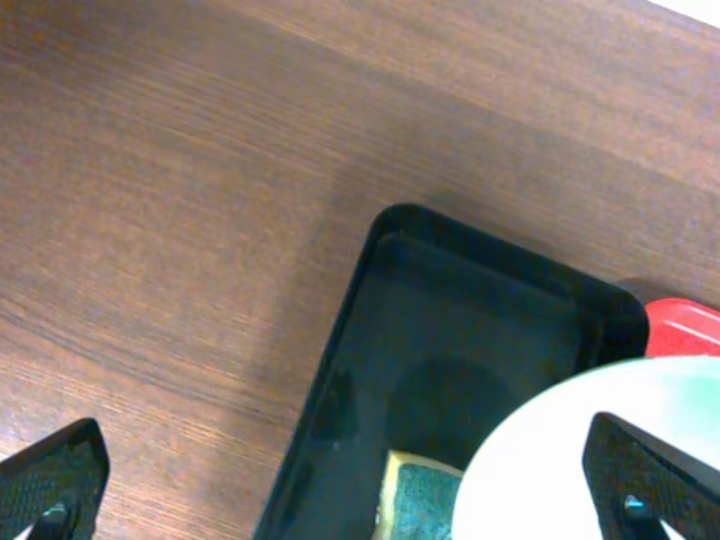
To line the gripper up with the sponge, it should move 4 cm to the right and 16 cm down.
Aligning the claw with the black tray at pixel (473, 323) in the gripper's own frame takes 9 cm to the right and 11 cm down.
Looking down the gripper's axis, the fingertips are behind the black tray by 21 cm.
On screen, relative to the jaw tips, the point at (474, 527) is lower.
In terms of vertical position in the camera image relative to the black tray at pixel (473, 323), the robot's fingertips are further down.
